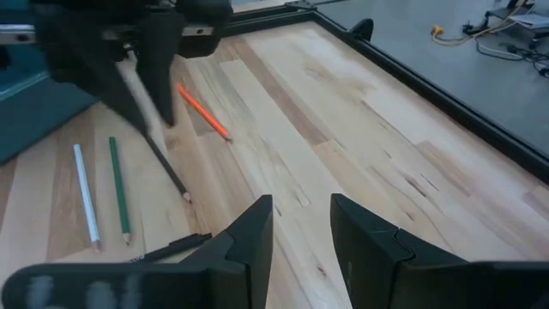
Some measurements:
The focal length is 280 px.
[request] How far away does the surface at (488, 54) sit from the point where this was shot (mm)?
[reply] 2460
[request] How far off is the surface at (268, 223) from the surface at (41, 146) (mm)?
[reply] 422
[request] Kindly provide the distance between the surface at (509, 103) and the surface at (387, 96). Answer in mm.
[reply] 2109
